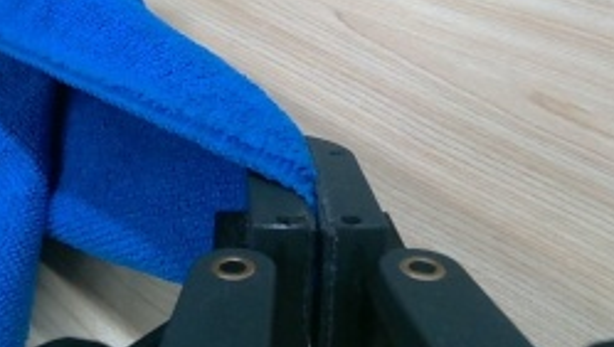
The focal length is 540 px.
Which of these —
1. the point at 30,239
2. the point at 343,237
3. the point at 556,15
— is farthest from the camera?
the point at 556,15

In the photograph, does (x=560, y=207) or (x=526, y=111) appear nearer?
(x=560, y=207)

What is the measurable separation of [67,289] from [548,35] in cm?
21.4

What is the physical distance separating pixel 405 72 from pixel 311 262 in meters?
0.156

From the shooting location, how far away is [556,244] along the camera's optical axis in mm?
180

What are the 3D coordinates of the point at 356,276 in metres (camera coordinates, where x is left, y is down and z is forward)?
(-0.007, 0.015, 0.079)

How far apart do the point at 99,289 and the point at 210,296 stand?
125mm

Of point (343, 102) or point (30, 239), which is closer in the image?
point (30, 239)

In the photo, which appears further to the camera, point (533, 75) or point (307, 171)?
point (533, 75)

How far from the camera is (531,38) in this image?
9.22 inches

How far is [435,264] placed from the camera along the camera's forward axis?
74mm

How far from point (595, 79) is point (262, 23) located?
13.9 cm

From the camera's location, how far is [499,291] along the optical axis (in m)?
0.172

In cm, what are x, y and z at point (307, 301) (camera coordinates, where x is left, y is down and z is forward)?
(0.0, 1.9, 8.3)

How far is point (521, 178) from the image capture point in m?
0.195

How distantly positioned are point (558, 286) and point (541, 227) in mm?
20

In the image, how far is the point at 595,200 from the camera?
18.9cm

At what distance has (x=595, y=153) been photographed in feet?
0.656

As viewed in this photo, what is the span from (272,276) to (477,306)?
0.96 inches

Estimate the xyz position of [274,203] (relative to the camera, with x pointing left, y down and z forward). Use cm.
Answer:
(0.5, 0.5, 8.7)

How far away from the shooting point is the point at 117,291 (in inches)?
6.79

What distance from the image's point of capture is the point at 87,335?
16.4cm

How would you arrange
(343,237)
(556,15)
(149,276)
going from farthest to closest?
(556,15) → (149,276) → (343,237)
